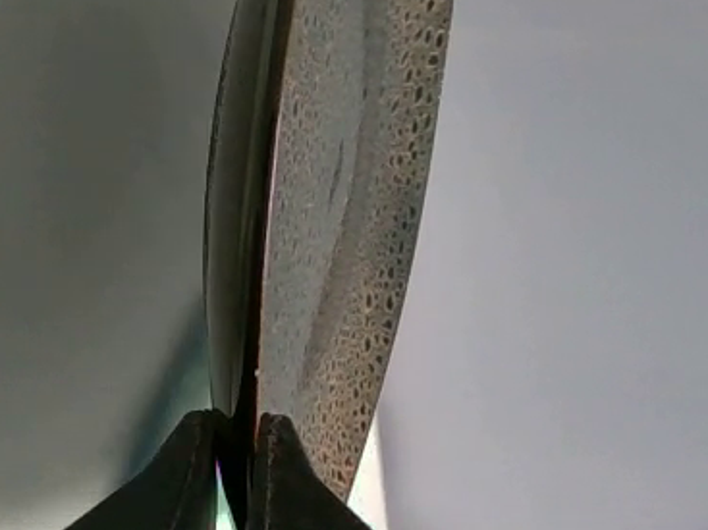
the spot at (x=423, y=263) ↔ the spot at (x=458, y=432) distance (cm) = 23.7
distance from camera to the spot at (x=490, y=517) (cm) = 82.7
the spot at (x=685, y=151) depth (from camera) (cm) = 39.3
nearer of the spot at (x=423, y=263) and the spot at (x=463, y=486) = spot at (x=423, y=263)
the spot at (x=658, y=380) camera depth (cm) = 54.1
nearer of the spot at (x=471, y=58) and the spot at (x=458, y=432) = spot at (x=471, y=58)
